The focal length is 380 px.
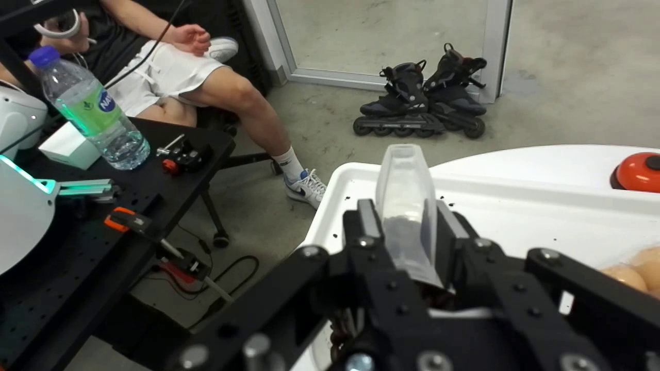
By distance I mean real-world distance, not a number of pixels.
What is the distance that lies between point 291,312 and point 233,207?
165.5 cm

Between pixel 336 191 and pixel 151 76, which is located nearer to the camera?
pixel 336 191

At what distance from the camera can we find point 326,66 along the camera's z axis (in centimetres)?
213.8

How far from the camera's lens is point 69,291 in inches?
16.84

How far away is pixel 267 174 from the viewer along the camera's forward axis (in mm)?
1782

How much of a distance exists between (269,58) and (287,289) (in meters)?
2.13

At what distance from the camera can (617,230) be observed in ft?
1.46

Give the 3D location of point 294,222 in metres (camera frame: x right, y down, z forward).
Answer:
(-0.147, 0.153, 1.562)

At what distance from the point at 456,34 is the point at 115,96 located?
64.94 inches

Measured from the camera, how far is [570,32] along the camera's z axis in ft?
6.25

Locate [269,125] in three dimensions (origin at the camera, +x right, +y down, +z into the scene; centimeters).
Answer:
(-21.7, -22.0, 137.1)

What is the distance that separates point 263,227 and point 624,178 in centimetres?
130.3

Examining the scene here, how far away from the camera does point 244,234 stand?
1.59 meters

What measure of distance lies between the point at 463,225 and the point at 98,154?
595 millimetres

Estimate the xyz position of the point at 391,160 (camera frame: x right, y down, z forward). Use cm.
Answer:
(3.1, -1.3, 18.9)

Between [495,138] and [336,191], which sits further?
[495,138]

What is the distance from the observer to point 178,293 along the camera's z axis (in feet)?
4.88

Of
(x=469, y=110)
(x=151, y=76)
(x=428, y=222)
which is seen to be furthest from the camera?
(x=469, y=110)

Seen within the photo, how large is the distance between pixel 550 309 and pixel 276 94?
86.65 inches

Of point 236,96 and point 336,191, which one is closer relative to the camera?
point 336,191

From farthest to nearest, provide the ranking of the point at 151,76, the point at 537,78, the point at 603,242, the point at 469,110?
the point at 537,78, the point at 469,110, the point at 151,76, the point at 603,242

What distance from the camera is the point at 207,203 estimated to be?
1583mm

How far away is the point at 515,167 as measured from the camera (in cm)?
53.9
